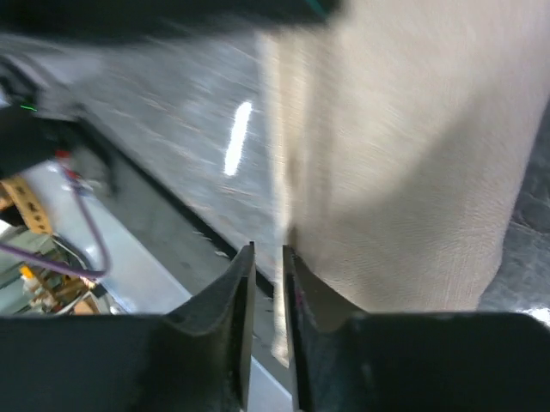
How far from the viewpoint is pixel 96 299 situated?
2.255 feet

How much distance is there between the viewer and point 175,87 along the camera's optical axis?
0.178 m

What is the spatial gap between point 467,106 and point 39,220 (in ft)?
2.505

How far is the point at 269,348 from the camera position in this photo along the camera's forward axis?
28.5 centimetres

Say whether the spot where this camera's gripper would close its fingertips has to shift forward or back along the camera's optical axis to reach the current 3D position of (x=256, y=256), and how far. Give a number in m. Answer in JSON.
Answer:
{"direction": "forward", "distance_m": 0.071}

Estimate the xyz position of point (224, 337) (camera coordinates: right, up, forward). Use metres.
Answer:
(-0.008, -0.022, 0.056)

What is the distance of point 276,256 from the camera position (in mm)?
205

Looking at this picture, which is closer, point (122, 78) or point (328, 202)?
point (328, 202)

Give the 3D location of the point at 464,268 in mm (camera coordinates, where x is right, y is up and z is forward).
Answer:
(70, -23, 122)

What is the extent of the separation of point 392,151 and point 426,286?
0.060 m

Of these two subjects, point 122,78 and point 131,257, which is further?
point 131,257

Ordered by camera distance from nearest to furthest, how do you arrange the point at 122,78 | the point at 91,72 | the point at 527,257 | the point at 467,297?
the point at 527,257 → the point at 467,297 → the point at 122,78 → the point at 91,72

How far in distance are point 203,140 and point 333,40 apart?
10.0 cm

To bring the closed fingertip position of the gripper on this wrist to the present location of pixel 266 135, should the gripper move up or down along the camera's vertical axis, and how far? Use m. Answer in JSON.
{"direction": "up", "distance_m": 0.053}

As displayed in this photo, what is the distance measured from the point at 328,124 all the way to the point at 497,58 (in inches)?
2.21

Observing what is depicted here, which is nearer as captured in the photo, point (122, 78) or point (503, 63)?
point (503, 63)

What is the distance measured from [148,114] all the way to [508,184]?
19.2 centimetres

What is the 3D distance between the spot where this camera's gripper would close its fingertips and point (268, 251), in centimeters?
5.9

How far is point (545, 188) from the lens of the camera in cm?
9.3

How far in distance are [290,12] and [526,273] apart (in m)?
0.110

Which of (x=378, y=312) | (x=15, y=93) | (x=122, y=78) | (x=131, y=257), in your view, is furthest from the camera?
(x=131, y=257)

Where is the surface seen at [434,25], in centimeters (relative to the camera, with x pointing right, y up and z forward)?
(4.3, 4.9, 8.9)

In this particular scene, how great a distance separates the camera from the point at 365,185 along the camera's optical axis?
0.131 metres

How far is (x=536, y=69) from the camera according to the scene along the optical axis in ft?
0.265

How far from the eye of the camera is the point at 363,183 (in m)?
0.131

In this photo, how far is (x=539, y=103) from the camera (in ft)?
0.275

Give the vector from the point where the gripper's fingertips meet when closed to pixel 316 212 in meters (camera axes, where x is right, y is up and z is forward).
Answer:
(0.022, 0.018, 0.008)
